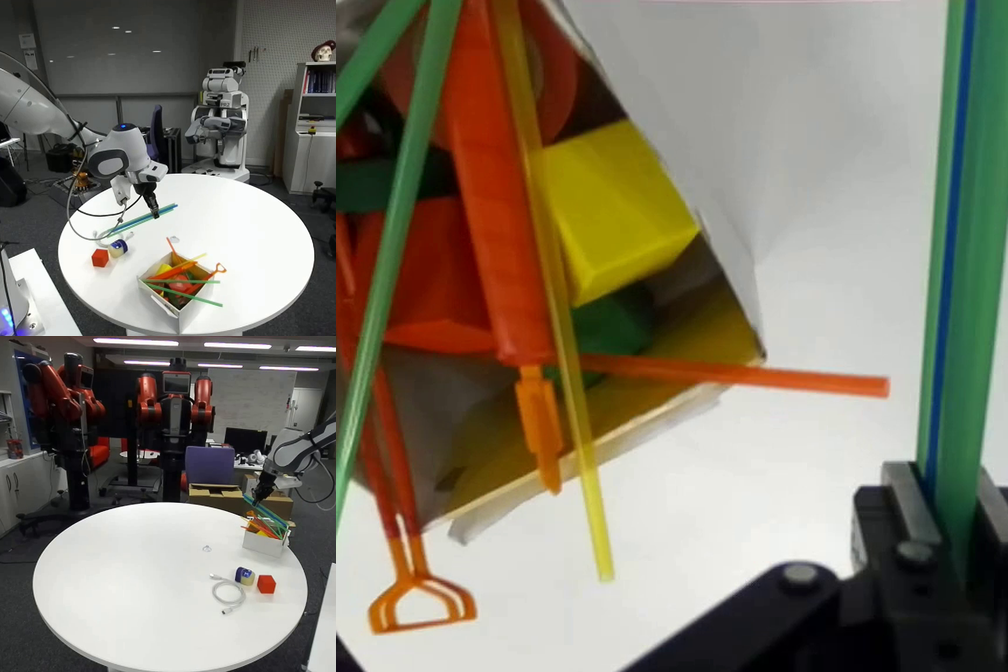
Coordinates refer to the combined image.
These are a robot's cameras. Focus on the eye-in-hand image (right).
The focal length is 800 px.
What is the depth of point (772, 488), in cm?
47.7
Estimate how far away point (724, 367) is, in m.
0.314
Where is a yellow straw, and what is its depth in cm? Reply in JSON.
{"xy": [587, 478], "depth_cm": 33.2}
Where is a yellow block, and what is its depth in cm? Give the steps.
Pixel: (614, 210)
Endpoints: (559, 227), (672, 185)
Size in the image = sqrt((672 - 559)^2 + (227 - 185)^2) = 121 px
Real size ≈ 4.6 cm
Distance from the camera = focal length * real size / size in the image = 800 * 4.6 / 121 = 30.4 cm
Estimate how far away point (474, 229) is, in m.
0.285
